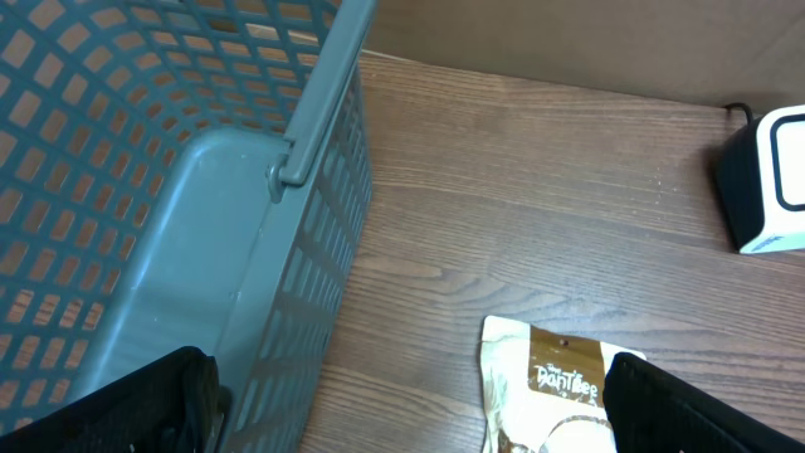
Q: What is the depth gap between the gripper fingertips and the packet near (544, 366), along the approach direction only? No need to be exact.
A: Approx. 20 cm.
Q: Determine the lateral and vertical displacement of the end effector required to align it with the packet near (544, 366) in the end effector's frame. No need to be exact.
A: Right: 13 cm; down: 20 cm.
